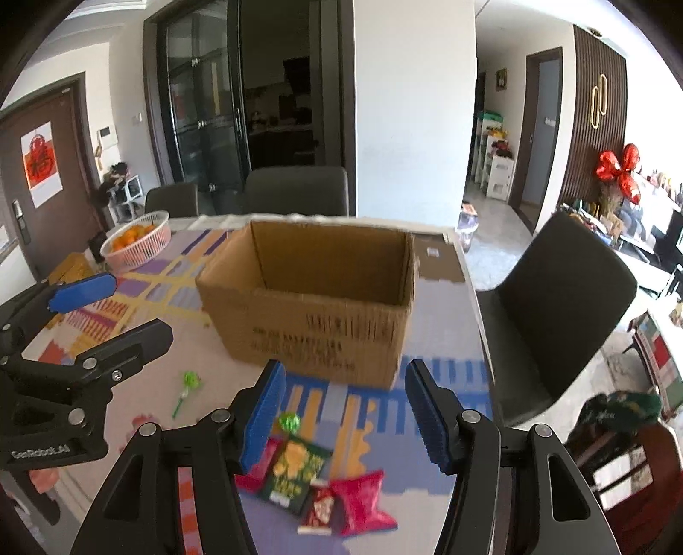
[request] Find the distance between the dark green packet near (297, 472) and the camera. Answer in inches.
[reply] around 9.0 inches
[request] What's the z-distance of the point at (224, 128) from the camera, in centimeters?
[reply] around 137.7 centimeters
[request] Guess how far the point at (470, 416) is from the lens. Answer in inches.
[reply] around 2.8 inches
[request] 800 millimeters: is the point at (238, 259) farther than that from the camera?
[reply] no
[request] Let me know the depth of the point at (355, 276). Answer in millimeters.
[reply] around 387 millimeters
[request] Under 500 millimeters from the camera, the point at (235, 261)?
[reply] yes
